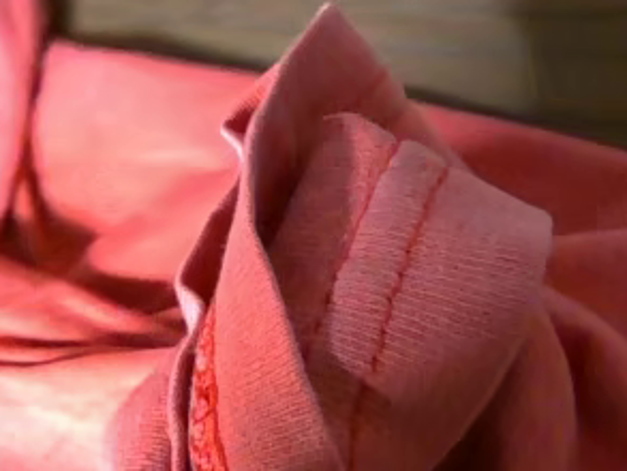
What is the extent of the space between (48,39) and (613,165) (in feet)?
0.61

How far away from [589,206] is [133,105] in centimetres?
13.9

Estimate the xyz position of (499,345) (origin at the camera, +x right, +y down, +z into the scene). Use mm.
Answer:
(23, 14, 87)

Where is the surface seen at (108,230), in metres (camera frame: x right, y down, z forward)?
(-0.068, -0.002, 0.226)

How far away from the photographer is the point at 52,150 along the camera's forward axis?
0.23m

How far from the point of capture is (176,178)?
21.8 cm

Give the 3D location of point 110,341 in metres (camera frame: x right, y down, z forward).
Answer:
(-0.064, 0.033, 0.210)

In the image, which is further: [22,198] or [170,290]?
[22,198]

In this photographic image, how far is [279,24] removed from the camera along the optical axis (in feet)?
0.72

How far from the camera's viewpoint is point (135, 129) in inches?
8.79

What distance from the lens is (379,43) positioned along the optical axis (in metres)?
0.21

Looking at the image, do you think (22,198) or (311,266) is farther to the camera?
(22,198)

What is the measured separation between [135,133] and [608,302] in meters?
0.15

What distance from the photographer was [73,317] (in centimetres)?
21.1

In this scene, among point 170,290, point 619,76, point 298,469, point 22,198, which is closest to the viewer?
point 298,469

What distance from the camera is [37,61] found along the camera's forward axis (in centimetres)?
23.2

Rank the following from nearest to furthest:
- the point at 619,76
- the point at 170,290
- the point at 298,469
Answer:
the point at 298,469 < the point at 619,76 < the point at 170,290

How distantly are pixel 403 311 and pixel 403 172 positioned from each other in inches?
0.71

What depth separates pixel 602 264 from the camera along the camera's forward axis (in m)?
0.17

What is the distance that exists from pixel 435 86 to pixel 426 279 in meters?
0.13

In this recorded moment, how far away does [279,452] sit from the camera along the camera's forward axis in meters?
0.07

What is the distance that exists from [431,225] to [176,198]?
0.14 m

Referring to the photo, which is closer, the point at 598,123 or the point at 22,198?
the point at 598,123
